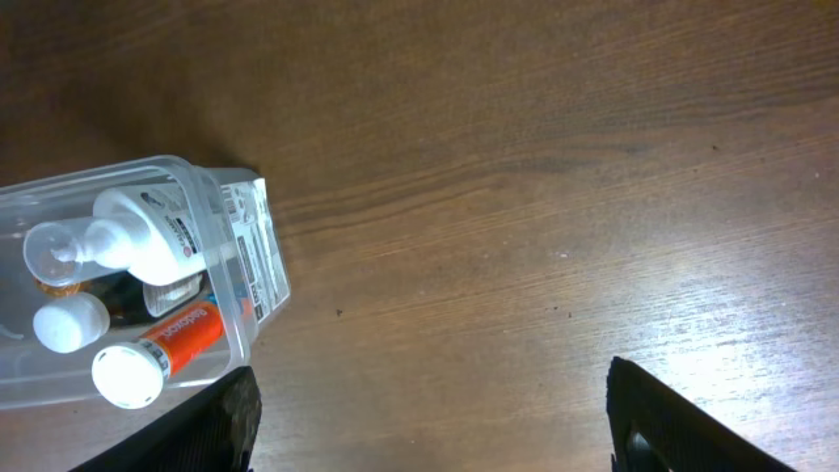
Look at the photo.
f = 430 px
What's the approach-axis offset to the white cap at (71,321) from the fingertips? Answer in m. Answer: I'd say 0.117 metres.
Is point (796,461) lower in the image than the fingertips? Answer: Yes.
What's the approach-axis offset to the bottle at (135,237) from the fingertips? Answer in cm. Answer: 13.0 centimetres from the fingertips.
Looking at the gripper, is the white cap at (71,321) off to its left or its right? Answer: I'd say left.
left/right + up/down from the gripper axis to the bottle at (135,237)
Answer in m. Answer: Move 0.149 metres left and 0.023 metres down.
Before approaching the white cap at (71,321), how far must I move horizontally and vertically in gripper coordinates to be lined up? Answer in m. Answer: It's 0.190 metres left and 0.069 metres down.
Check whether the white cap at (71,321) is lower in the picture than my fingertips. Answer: No.
